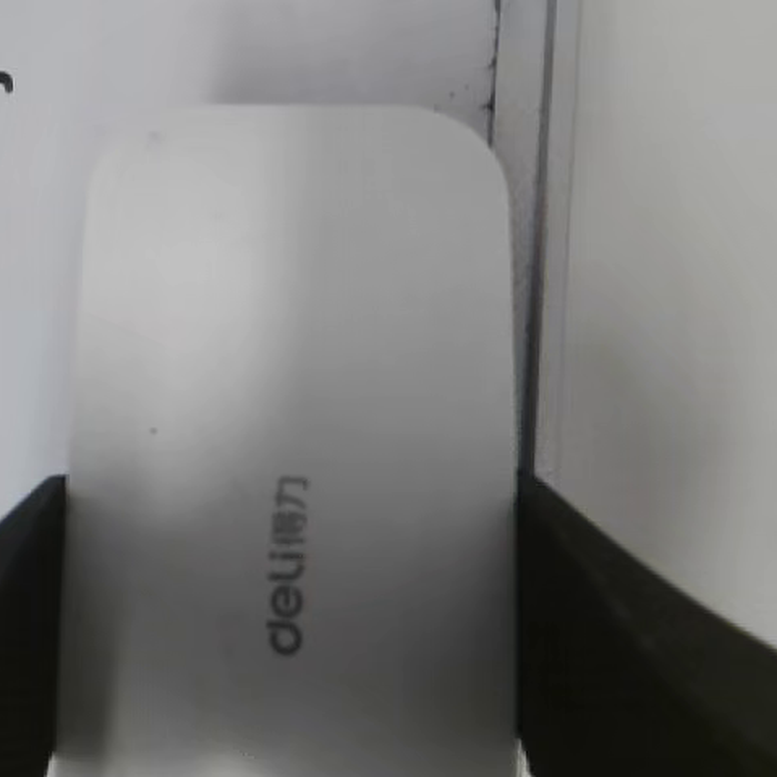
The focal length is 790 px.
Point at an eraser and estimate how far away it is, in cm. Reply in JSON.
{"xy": [290, 403], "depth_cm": 10.4}
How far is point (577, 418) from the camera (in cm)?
18.3
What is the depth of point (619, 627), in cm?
7.8
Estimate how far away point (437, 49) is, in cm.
18.9
